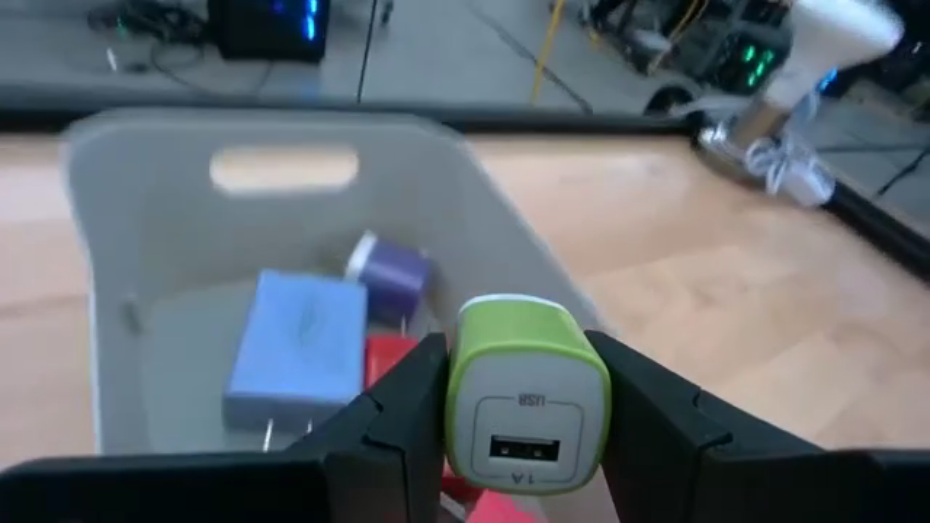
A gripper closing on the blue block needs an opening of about 0.044 m.
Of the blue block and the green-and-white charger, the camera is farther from the blue block.
